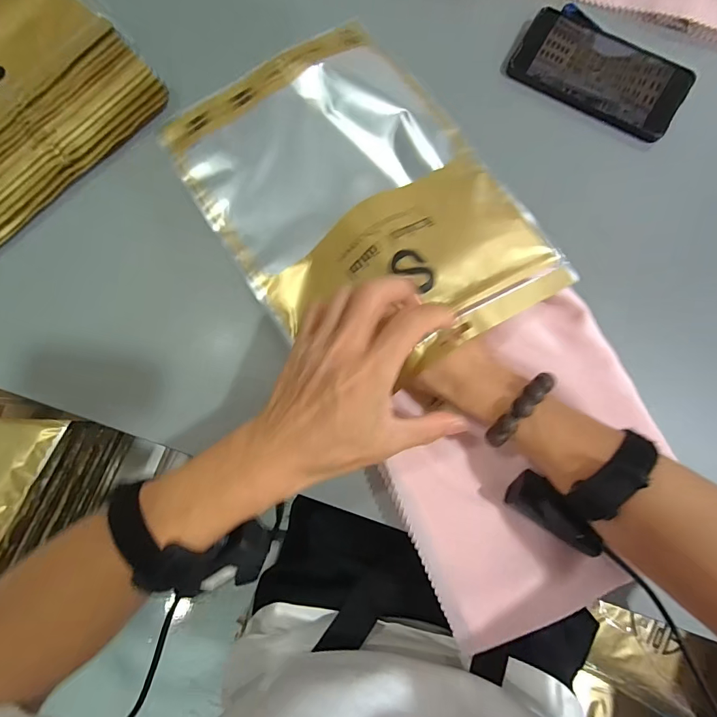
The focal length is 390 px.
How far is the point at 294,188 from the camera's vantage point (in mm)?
384

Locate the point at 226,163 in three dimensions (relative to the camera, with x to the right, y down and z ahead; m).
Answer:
(-0.131, -0.194, 0.393)

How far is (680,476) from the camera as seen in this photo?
0.23 m

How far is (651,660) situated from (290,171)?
1.01 metres

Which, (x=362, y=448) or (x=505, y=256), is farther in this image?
(x=505, y=256)

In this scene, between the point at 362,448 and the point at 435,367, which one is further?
the point at 435,367

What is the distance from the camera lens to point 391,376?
0.803 feet

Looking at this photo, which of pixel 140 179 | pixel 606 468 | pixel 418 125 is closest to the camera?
pixel 606 468

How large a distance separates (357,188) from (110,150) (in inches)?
9.92

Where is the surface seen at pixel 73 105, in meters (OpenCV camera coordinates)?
(-0.276, -0.245, 0.383)

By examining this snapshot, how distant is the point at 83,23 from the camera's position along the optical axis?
0.41 metres

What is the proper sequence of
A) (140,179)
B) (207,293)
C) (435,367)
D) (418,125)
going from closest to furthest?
(435,367)
(418,125)
(140,179)
(207,293)

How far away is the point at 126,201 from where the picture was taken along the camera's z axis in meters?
0.41

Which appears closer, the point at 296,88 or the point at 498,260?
the point at 498,260

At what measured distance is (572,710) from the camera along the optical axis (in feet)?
1.15

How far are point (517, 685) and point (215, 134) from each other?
58.7 cm

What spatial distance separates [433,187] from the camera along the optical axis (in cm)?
35.5

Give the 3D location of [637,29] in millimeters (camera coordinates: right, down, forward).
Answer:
(289, -341, 409)

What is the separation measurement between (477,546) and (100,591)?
25.9cm

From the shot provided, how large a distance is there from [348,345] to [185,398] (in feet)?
1.14

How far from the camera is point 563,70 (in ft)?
1.28

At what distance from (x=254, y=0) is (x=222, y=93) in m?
0.11

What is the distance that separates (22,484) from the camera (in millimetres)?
545
